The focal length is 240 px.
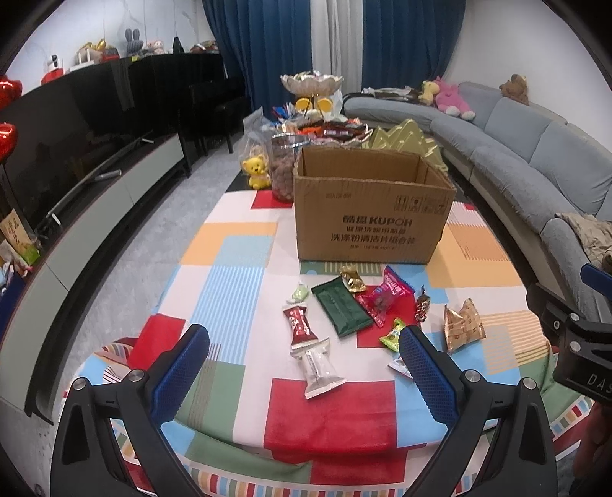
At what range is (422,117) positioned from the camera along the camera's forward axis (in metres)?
1.535

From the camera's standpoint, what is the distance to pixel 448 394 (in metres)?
0.061

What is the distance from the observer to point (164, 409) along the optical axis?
0.199ft

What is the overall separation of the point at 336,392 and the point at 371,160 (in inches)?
14.84

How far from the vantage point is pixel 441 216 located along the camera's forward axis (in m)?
0.299

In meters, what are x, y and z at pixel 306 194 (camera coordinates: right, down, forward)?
(0.004, -0.086, 0.299)

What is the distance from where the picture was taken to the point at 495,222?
3.568ft

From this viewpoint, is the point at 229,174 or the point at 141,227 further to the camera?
the point at 229,174

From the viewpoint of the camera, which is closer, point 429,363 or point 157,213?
point 429,363

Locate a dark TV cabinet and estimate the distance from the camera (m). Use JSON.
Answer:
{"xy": [135, 180], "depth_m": 1.058}

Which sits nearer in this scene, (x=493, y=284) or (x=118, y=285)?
(x=493, y=284)

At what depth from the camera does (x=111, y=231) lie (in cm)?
92.9

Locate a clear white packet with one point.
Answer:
(319, 367)

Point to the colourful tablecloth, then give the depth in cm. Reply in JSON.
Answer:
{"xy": [238, 267], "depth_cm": 39.7}

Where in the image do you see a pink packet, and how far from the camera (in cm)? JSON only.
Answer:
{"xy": [385, 299], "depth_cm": 30.7}

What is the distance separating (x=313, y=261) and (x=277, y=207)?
0.187 meters

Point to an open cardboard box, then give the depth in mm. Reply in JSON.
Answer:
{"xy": [373, 213], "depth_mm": 309}

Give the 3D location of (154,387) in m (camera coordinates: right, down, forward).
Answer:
(-0.051, 0.044, 0.060)

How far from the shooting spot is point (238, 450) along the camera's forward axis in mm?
199

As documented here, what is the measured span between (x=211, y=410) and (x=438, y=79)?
3.165 m

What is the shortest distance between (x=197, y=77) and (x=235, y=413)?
2.604 metres

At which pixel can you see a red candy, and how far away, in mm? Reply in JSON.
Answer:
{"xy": [300, 321], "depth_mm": 300}

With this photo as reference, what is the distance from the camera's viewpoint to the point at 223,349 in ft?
0.954
